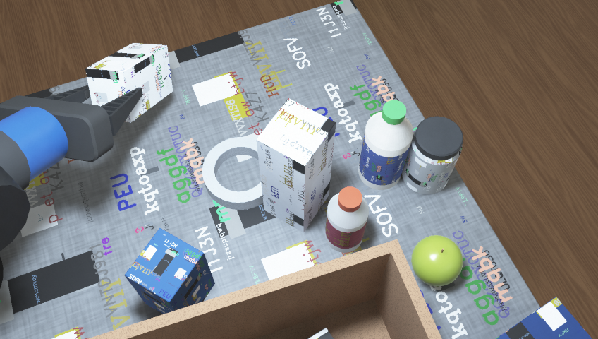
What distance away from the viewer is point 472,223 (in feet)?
2.850

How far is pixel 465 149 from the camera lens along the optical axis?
2.035 m

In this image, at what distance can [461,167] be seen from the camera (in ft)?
6.564

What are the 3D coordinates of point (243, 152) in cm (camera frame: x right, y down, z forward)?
(-8.5, -2.5, 91.9)

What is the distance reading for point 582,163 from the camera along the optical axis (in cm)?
200.8

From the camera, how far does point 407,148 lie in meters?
0.816

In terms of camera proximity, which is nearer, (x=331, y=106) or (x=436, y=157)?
(x=436, y=157)

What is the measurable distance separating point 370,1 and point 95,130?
1864 millimetres

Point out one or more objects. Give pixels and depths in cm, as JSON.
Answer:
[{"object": "box", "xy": [132, 75], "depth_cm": 81.0}, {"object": "bottle", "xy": [385, 146], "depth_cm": 79.5}]

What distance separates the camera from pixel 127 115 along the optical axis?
0.769 m

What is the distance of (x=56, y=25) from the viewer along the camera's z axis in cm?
230.2

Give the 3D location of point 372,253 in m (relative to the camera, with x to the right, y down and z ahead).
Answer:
(0.082, 0.093, 0.665)

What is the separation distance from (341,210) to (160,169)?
1.009 feet

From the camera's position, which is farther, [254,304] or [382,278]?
[382,278]

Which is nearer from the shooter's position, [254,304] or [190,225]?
[254,304]

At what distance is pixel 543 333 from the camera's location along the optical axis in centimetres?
71.5

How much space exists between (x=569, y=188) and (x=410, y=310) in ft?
4.972

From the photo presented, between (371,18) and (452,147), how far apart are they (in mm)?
1624
